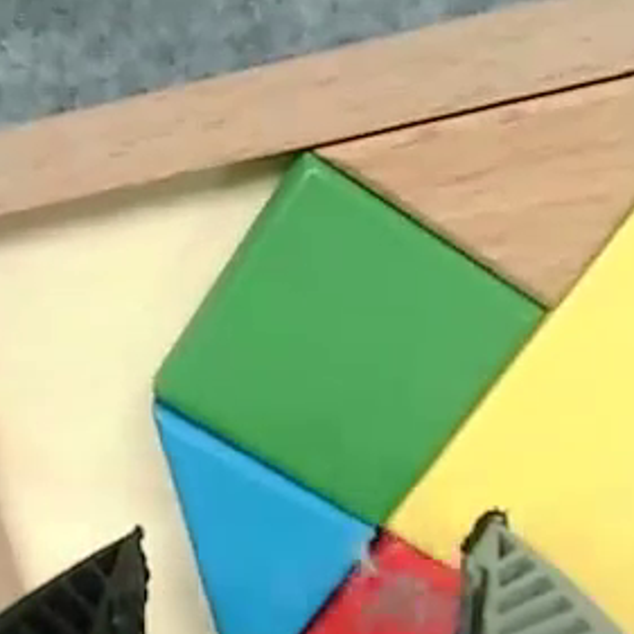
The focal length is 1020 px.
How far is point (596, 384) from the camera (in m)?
0.13
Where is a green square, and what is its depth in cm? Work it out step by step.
Location: (346, 341)
Edge pixels: (271, 464), (425, 228)
Apparent size = sqrt((425 - 271)^2 + (464 - 228)^2) = 282 px
Physical size ≈ 3.5 cm
Distance from the camera = focal length * physical size / apparent size = 1020 * 3.5 / 282 = 12.7 cm
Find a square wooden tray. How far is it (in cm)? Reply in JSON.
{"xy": [10, 274], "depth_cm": 13.0}
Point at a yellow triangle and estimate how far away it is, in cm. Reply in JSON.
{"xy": [617, 438], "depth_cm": 12.9}
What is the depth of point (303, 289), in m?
0.12
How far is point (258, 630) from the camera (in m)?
0.14
